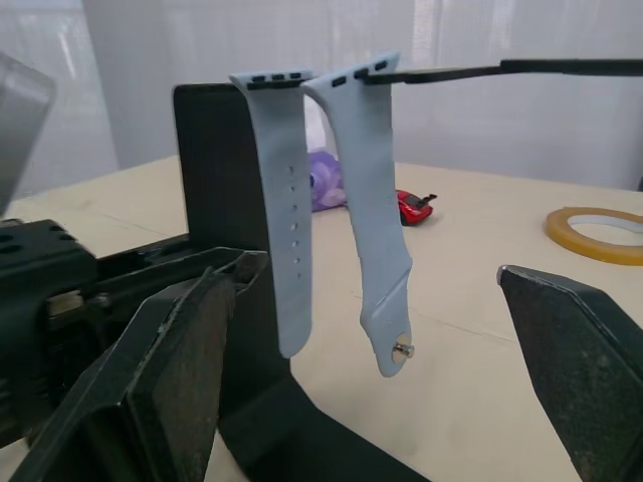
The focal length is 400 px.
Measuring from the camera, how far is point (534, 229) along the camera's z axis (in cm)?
42.7

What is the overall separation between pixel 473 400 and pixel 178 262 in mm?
180

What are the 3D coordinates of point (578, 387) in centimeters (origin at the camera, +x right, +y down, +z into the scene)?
(4.6, 2.6, 7.0)

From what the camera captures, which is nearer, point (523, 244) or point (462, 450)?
point (462, 450)

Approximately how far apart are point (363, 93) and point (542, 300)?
0.063m

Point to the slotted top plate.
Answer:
(503, 69)

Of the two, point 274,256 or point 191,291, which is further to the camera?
point 274,256

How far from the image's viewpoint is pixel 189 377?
0.068 meters

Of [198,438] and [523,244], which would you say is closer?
[198,438]

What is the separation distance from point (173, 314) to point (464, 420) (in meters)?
0.187

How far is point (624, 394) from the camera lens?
0.061 m

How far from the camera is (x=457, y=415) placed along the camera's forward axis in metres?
0.208

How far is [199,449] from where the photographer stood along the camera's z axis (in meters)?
0.072

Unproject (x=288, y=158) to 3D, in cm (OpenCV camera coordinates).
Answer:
(-0.9, -2.3, 11.4)

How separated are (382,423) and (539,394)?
0.137 m

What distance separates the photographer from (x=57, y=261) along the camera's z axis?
0.098 metres

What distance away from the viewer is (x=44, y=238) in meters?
0.107

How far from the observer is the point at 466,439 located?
196 mm
